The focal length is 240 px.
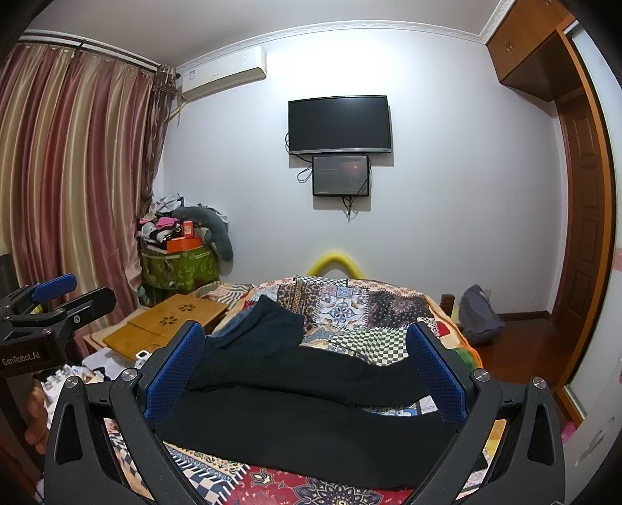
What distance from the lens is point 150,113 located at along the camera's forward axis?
159.6 centimetres

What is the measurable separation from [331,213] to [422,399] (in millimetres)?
1444

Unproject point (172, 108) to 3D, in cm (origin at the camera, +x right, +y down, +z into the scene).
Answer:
(-130.9, -149.7, 179.2)

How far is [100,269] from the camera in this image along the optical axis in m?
1.266

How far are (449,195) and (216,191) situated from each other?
1.830 m

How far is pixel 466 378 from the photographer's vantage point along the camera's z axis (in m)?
0.066

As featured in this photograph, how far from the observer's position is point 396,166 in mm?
1499

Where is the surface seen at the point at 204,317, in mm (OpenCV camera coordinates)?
(-405, 240, 906)

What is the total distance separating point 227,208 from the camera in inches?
74.51

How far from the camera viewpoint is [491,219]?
1382mm

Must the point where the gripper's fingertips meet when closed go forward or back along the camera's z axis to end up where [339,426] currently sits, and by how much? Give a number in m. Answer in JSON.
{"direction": "forward", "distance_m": 0.184}

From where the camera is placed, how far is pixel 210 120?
1.752 m

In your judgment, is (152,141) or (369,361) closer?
(369,361)

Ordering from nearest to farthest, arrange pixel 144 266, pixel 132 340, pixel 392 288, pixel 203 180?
pixel 132 340 < pixel 392 288 < pixel 144 266 < pixel 203 180

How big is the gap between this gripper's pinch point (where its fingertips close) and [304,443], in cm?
26.8

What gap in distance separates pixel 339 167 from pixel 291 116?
53.4 centimetres

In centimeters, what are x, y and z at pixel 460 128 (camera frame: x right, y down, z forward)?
(114.4, -95.0, 129.5)

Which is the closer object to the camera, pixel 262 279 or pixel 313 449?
pixel 313 449

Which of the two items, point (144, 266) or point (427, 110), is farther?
point (144, 266)

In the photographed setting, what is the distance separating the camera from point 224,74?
4.885ft

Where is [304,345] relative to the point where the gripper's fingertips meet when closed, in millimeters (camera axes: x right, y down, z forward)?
(0, 194, 483)

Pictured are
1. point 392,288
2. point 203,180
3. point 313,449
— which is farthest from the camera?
point 203,180

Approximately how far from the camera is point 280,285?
1.021m

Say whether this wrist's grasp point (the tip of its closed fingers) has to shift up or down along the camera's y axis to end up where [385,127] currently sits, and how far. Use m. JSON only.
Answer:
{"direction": "up", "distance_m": 0.930}

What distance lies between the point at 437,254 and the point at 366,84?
136.7 centimetres

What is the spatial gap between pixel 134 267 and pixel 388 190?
2.047 metres

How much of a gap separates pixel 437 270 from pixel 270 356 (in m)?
1.495
